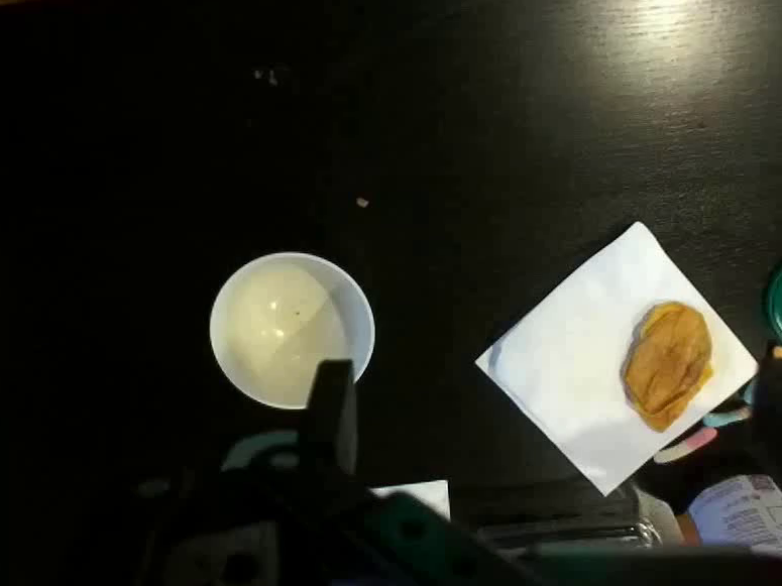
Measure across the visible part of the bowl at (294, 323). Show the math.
Real size ≈ 12.0 cm
Opposite edges: (219, 363), (362, 291)
Size in the image = sqrt((362 - 219)^2 + (363 - 291)^2) = 160 px
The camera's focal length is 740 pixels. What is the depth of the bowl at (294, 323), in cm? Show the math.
Depth = focal length * real size / size in the image = 740 * 12.0 / 160 = 55.5 cm
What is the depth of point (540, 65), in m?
0.543
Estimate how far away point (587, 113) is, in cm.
55.2
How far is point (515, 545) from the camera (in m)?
0.625
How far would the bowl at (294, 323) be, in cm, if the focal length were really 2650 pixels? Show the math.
Depth = focal length * real size / size in the image = 2650 * 12.0 / 160 = 198.8 cm
